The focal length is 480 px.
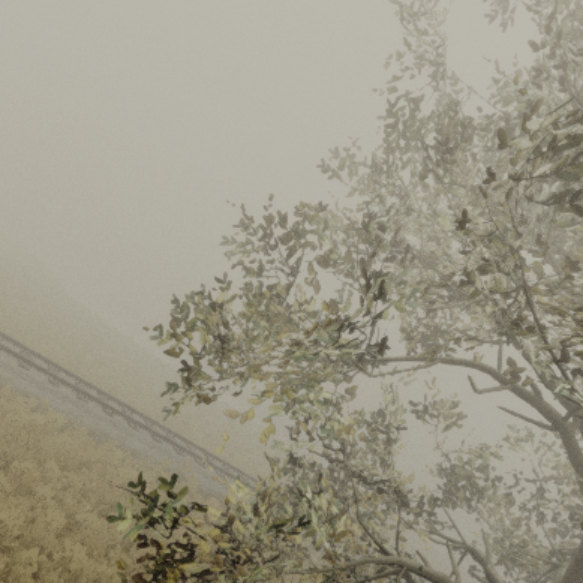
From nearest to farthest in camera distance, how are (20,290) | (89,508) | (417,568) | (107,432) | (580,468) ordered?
(417,568) < (580,468) < (89,508) < (107,432) < (20,290)

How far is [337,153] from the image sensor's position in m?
10.3

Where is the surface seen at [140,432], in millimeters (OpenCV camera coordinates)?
(-5617, 5337, 18152)

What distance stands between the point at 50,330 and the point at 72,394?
8.85 metres

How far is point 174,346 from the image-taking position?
6672 millimetres

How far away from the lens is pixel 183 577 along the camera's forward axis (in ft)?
18.9

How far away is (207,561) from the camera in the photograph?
214 inches

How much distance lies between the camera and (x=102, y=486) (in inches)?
472

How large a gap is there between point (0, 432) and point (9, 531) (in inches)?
141

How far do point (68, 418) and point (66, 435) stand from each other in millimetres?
1532

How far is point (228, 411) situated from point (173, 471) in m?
12.1

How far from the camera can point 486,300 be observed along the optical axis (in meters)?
7.11

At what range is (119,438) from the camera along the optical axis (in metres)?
16.7

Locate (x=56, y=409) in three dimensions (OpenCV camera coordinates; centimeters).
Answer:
(-733, 377, 1539)

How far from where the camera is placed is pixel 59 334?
85.5ft

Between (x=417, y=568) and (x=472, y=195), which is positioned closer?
(x=417, y=568)

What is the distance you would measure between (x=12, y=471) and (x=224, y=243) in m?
6.51

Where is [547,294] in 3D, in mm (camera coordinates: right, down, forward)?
(2969, 47, 5367)

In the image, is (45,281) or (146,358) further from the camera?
(45,281)

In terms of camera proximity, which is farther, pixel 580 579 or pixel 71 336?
pixel 71 336

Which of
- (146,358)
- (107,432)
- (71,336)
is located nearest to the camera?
(107,432)

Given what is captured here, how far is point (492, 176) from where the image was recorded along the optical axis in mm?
4442
